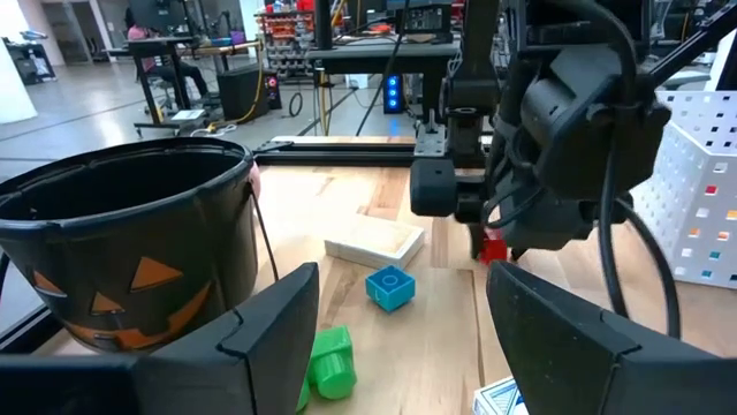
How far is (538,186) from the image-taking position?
0.873ft

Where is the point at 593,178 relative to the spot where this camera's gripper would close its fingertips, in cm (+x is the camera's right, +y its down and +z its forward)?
(11.4, -3.8, 9.8)

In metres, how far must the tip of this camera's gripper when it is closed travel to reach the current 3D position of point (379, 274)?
0.237

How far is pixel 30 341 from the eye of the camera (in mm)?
314

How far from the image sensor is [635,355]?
0.057 meters

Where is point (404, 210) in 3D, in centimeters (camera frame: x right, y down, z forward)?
(4.4, -0.1, 50.0)

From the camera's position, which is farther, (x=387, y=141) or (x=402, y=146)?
(x=387, y=141)

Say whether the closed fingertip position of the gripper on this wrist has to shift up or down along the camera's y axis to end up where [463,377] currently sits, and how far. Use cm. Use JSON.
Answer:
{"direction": "down", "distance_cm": 10.1}

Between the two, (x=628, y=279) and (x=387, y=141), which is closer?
(x=628, y=279)

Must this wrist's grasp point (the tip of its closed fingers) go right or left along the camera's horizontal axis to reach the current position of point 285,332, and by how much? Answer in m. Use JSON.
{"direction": "left", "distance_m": 0.028}

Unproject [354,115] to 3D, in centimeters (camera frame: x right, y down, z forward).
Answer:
(-19.6, -104.1, 408.6)

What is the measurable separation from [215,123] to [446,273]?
179.64 inches

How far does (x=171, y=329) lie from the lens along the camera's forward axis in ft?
0.880

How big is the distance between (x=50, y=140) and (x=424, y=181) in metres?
4.614

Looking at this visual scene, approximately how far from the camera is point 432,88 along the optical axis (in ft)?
3.425

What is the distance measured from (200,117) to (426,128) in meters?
4.100

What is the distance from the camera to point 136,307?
9.76 inches

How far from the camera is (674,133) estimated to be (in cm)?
34.9

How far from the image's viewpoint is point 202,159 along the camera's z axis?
1.191 feet

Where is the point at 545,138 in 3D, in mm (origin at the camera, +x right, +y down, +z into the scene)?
(98, -41, 209)

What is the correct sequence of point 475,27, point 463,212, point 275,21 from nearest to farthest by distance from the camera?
point 463,212, point 475,27, point 275,21

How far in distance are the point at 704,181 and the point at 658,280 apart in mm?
101

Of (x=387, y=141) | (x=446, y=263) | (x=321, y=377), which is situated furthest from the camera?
(x=387, y=141)

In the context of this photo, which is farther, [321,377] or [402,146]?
[402,146]

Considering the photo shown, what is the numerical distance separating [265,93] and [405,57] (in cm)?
410.7

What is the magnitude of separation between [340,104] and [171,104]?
2040 mm

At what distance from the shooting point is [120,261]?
228 mm
